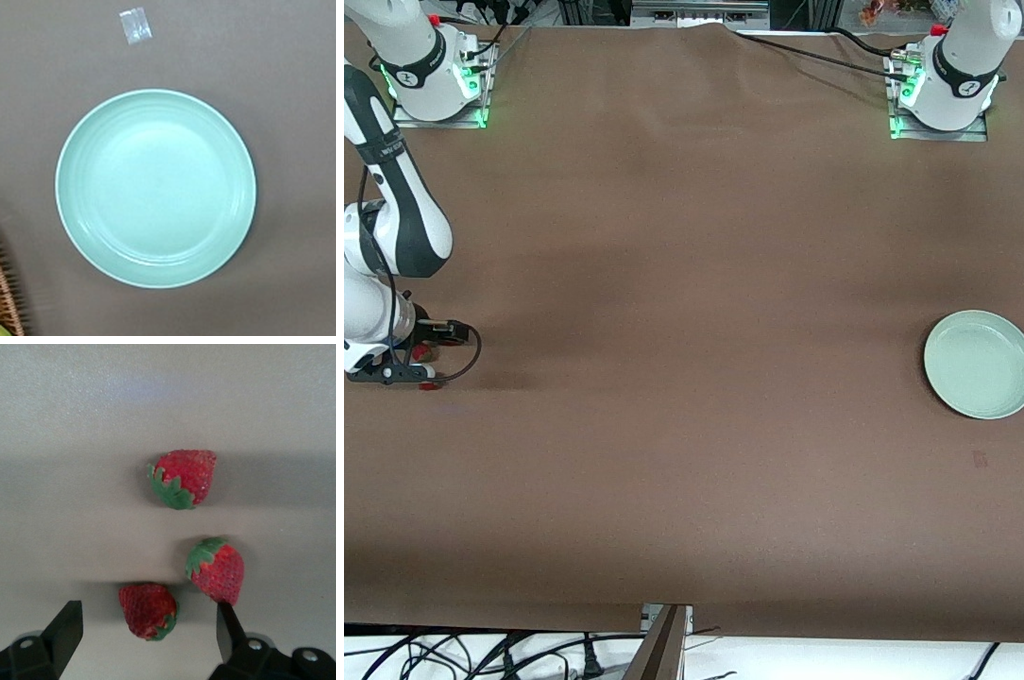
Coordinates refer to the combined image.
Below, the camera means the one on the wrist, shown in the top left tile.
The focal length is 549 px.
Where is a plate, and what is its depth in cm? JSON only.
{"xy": [157, 186], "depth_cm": 55.7}
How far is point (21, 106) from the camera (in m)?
0.548
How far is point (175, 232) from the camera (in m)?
0.565
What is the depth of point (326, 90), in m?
0.535
